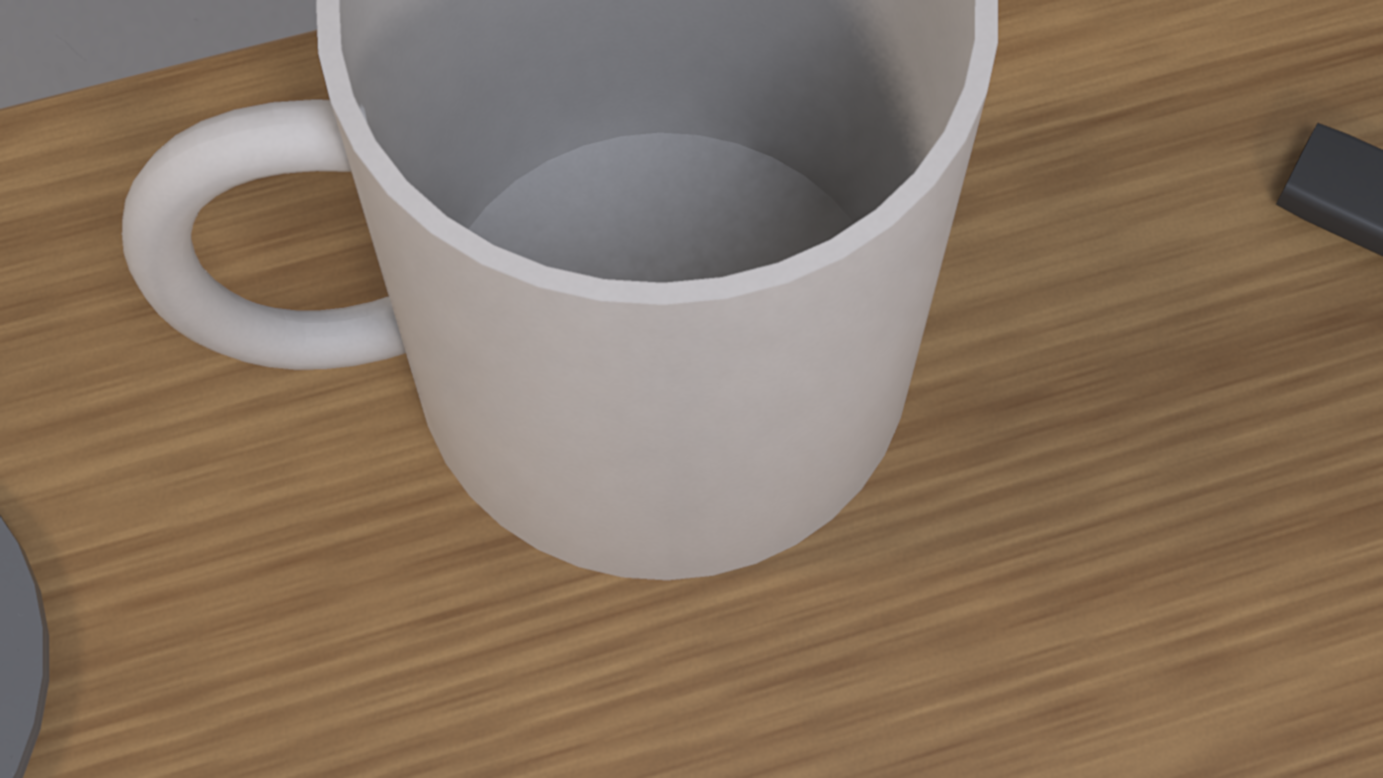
[request] Figure out the depth difference between the mug at (x=616, y=190) and the closer surface at (x=721, y=340)
[reply] approximately 11.6cm
[request] Is the surface at (x=412, y=57) or is the surface at (x=1283, y=264) the farther one from the camera?
[reply] the surface at (x=1283, y=264)
[request] How far from the mug at (x=616, y=190) is the surface at (x=601, y=272)?
[reply] approximately 1.7cm
[request] camera to the surface at (x=860, y=698) distance pls
[reply] approximately 34.2cm
[request] If you stretched a string from the surface at (x=767, y=147) straight to the surface at (x=1050, y=546), how long would it be?
[reply] approximately 9.1cm
[request] Please give distance of the surface at (x=860, y=698) from the surface at (x=721, y=340).
[reply] approximately 10.4cm
